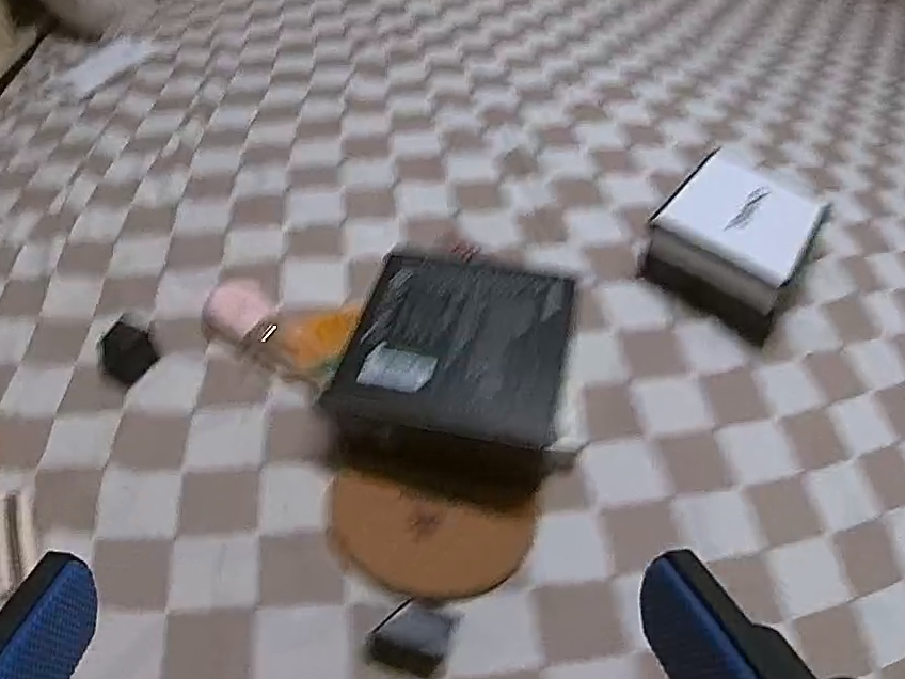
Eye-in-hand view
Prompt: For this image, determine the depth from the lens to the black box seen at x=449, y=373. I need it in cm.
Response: About 28 cm from the camera.

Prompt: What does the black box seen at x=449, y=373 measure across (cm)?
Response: Around 10 cm across.

